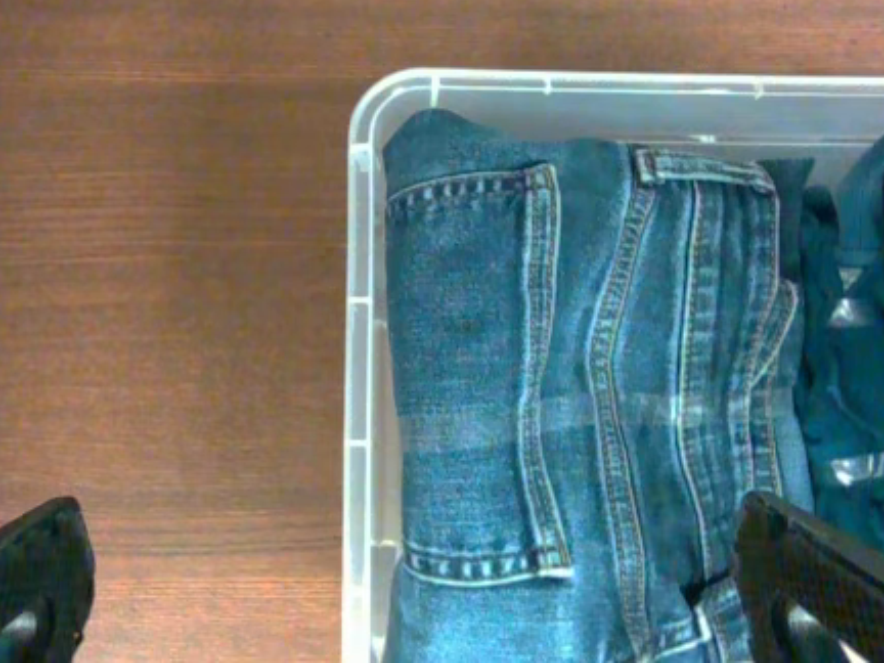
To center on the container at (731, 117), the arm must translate right.
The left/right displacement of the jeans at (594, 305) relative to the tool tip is seven centimetres to the right.
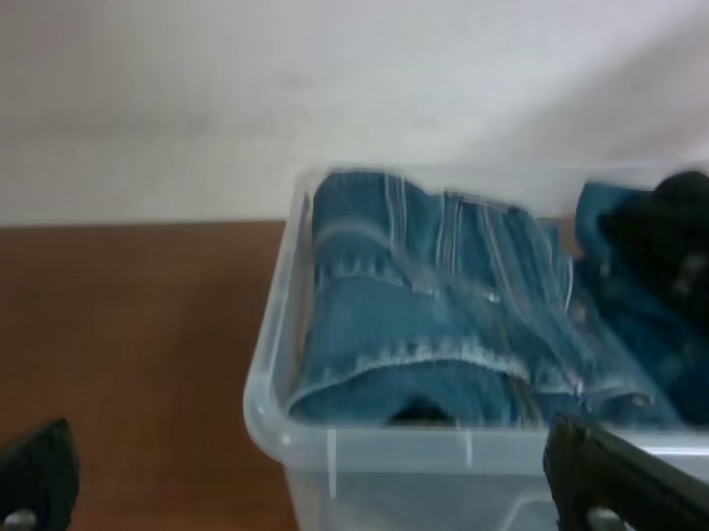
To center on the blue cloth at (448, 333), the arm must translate right.
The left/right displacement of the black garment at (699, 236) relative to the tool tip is twenty-four centimetres to the right.
